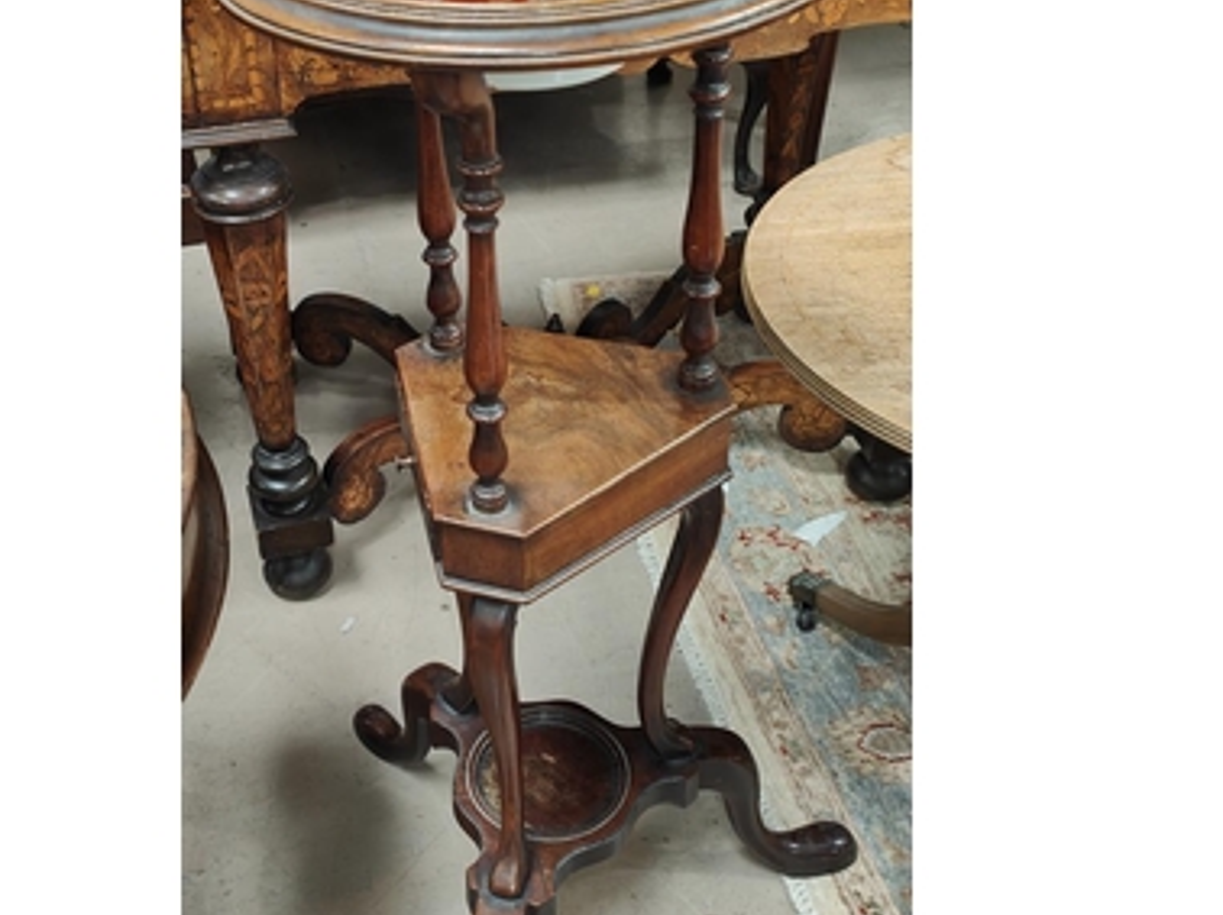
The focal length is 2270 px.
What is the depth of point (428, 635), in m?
1.935
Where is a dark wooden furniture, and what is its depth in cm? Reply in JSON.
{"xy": [558, 447], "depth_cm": 136.4}
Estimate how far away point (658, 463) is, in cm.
137.5
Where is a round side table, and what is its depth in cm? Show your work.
Location: (842, 324)
Endpoints: (836, 156), (868, 635)
Size in pixels = √((868 − 836)² + (635 − 156)²) = 480 px
Real size ≈ 32.7 cm
Distance = focal length × real size ÷ size in pixels = 2270 × 32.7 ÷ 480 = 154.6 cm
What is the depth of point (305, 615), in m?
1.969
